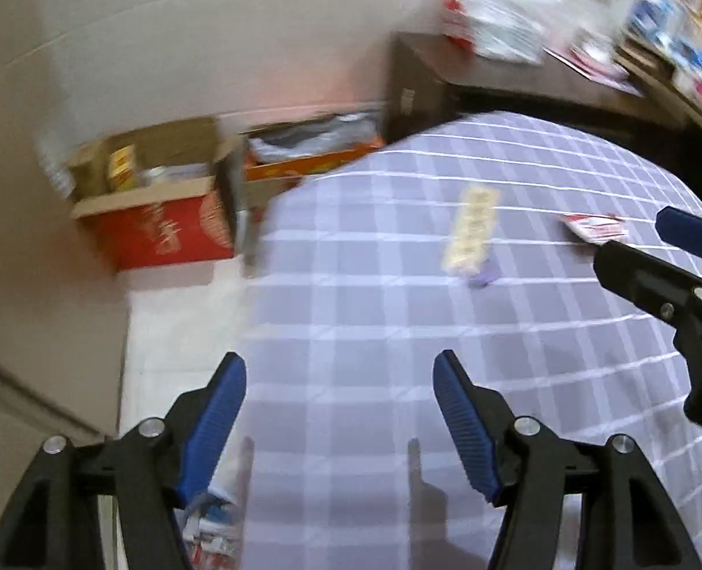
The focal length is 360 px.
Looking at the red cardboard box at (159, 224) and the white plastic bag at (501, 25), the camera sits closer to the white plastic bag.
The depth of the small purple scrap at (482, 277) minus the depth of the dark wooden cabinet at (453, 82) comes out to -34 centimeters.
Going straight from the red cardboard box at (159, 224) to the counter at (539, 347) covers 100 centimeters.
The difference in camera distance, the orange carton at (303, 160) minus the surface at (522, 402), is 67 centimeters.
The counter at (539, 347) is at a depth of 17 centimeters.
